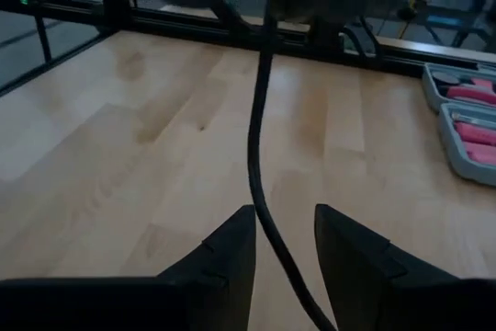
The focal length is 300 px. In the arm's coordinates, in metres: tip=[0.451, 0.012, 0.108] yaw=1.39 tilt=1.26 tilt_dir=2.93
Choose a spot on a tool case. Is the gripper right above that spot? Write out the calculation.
Tool case: at (495, 141)
Where the gripper would land: below the image
Offset right in the image ≈ 0.254 m
Offset up in the image ≈ 0.194 m
Image right, in the arm's axes = (cos(yaw), sin(yaw)) = (cos(1.39), sin(1.39)) = (0.180, 0.984)
Image up, in the arm's axes = (-sin(yaw), cos(yaw)) = (-0.984, 0.180)
Move = offset right × image right + offset up × image up = 0.254 × (0.180, 0.984) + 0.194 × (-0.984, 0.180) = (-0.145, 0.285) m
Target = tip + move = (0.451, 0.012) + (-0.145, 0.285) = (0.306, 0.297) m
Length of the move = √((-0.145)² + 0.285²) = 0.320 m
Lined up (within 0.02 m)? 0.320 ≥ 0.02, so no
